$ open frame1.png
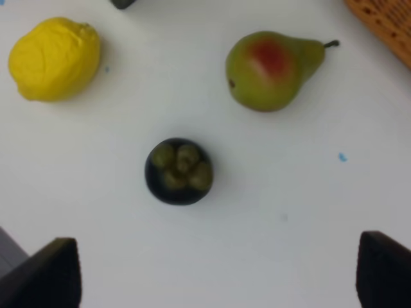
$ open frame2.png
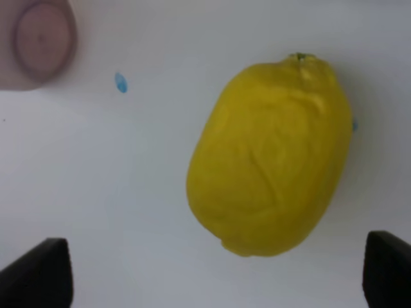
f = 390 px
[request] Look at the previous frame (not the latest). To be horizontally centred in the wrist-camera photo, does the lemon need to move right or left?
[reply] right
